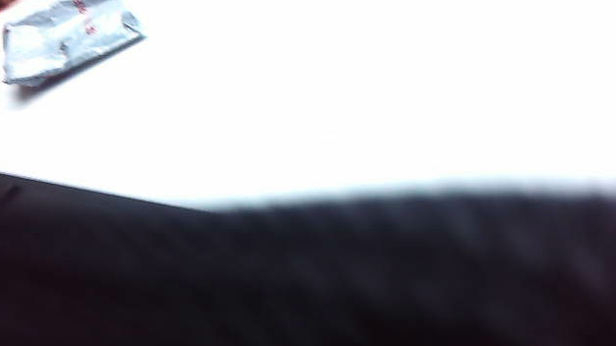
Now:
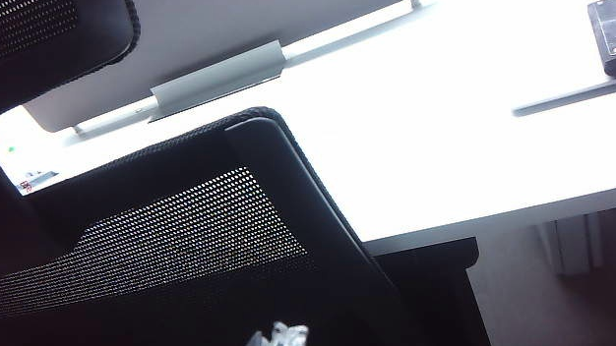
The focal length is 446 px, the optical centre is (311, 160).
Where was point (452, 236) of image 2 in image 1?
out of view
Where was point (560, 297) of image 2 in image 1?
out of view
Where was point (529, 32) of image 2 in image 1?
out of view
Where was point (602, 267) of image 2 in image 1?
out of view
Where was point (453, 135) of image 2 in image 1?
out of view
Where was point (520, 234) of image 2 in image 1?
out of view
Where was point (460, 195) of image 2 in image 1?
out of view
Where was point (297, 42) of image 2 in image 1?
out of view
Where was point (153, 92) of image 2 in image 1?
out of view
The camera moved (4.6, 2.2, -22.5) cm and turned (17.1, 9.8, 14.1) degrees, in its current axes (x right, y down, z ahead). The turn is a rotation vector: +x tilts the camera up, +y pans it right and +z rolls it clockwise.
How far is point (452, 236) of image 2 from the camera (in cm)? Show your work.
Same point in image 1: out of view, so can't triangulate
Depth ≈ 46.9 cm
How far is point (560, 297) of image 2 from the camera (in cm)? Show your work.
Same point in image 1: out of view, so can't triangulate
Depth ≈ 116.8 cm
